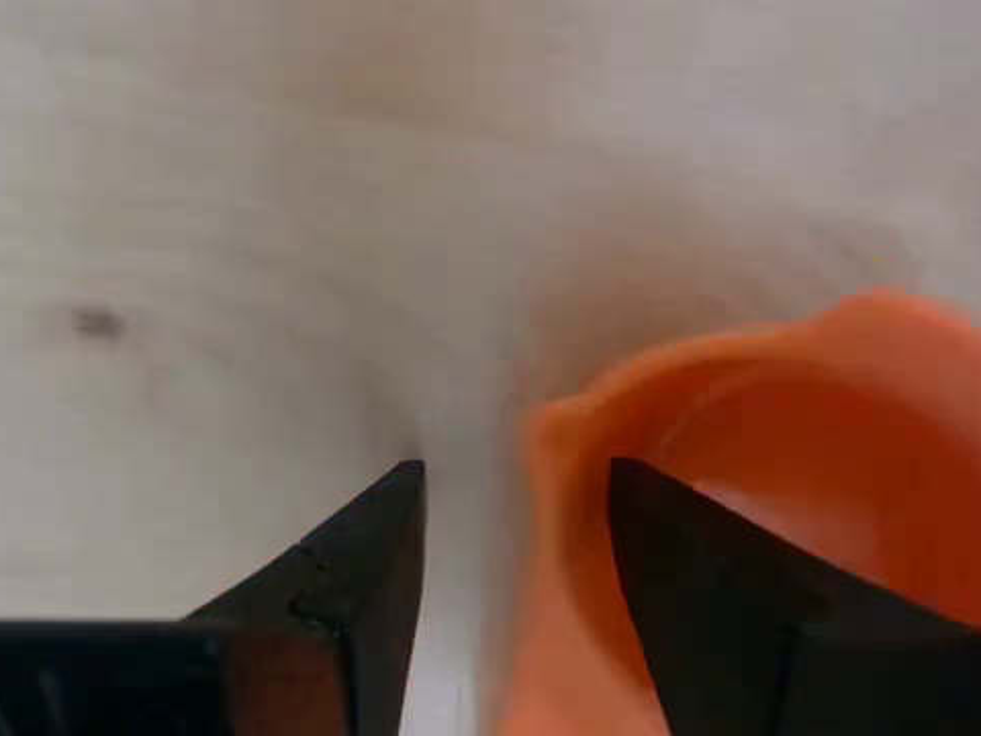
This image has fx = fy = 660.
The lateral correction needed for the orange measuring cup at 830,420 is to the right.
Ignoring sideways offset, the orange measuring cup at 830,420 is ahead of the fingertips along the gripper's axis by 0.01 m.
